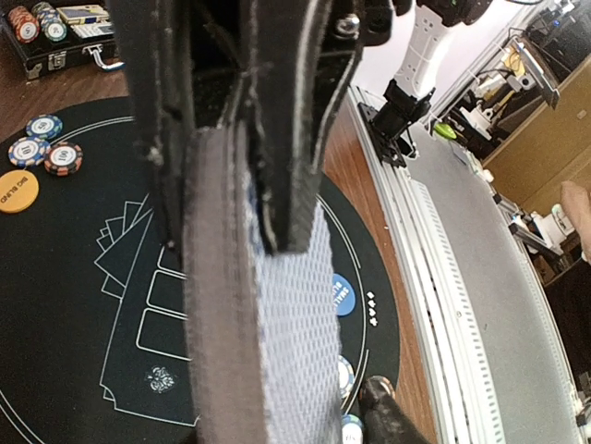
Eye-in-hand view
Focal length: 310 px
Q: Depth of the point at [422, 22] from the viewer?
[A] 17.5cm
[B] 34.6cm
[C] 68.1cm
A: B
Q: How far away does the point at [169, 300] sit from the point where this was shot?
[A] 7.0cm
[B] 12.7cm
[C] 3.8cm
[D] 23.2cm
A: D
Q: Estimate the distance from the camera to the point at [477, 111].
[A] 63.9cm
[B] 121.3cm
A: B
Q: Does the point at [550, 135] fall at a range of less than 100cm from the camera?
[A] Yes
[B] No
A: B
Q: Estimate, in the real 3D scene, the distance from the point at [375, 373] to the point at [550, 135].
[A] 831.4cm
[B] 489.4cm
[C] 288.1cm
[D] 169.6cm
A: C
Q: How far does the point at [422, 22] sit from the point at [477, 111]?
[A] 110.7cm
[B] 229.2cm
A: A
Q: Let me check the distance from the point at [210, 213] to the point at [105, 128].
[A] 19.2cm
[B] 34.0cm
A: B
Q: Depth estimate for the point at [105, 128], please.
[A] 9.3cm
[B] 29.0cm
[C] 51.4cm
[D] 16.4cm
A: B
